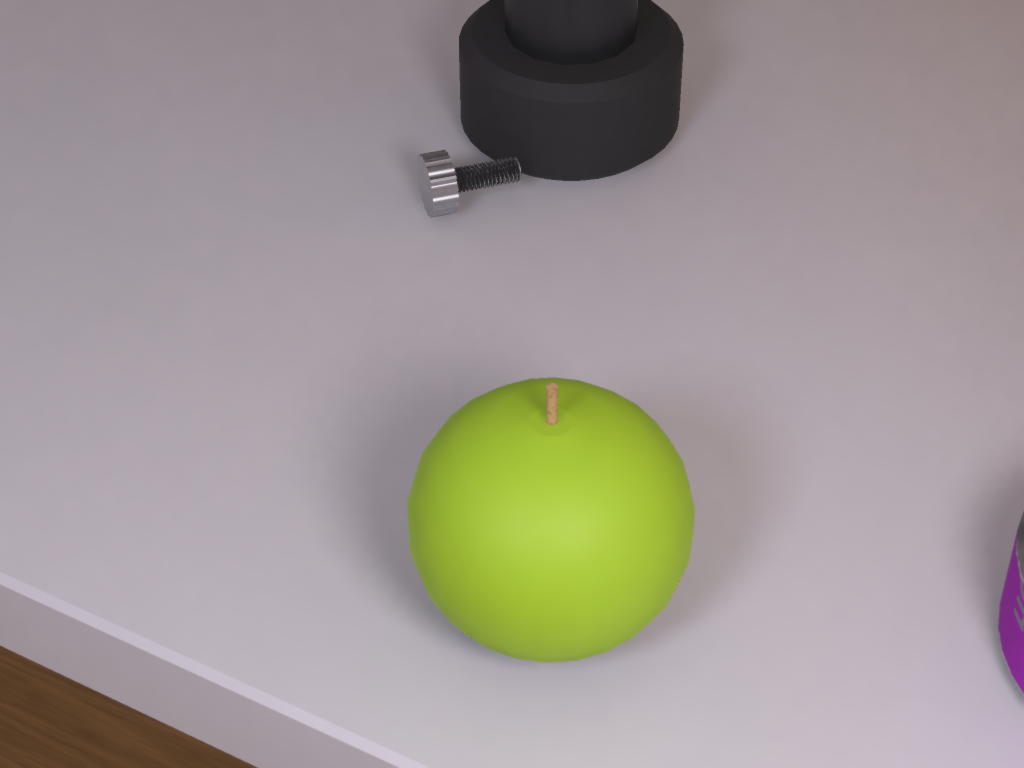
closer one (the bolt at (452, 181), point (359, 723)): Point (359, 723).
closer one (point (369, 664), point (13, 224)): Point (369, 664).
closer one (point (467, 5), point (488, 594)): Point (488, 594).
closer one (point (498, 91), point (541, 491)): Point (541, 491).
